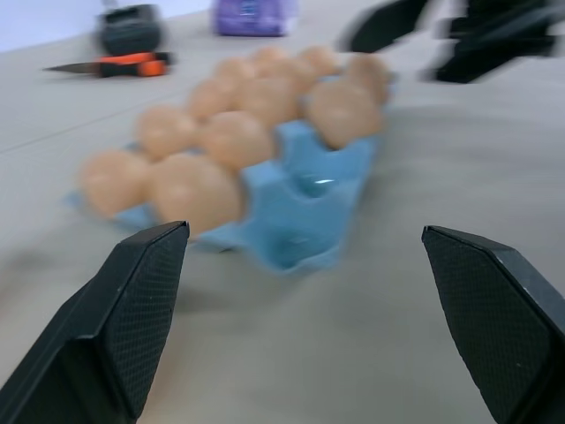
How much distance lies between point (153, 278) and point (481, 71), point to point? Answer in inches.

8.0 inches

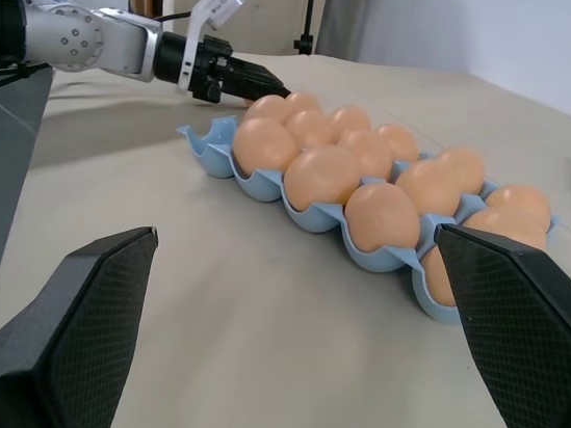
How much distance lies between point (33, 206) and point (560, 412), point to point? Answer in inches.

10.7 inches

